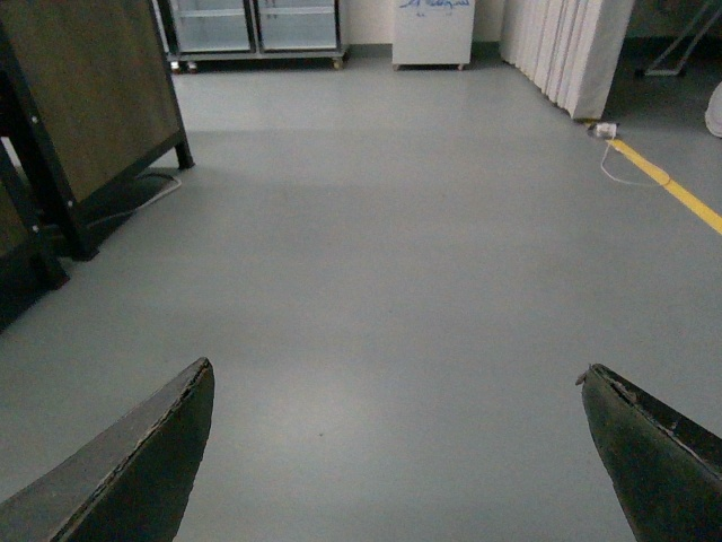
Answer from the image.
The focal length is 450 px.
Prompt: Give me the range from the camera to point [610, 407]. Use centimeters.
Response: 8.9 cm

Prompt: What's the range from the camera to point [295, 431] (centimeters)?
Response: 71.8 cm

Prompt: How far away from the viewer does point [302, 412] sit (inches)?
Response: 29.5 in

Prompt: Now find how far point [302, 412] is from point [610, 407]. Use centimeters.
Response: 70.6 cm

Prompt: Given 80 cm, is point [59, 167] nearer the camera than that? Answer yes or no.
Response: No

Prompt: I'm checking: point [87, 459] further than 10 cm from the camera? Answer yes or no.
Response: No

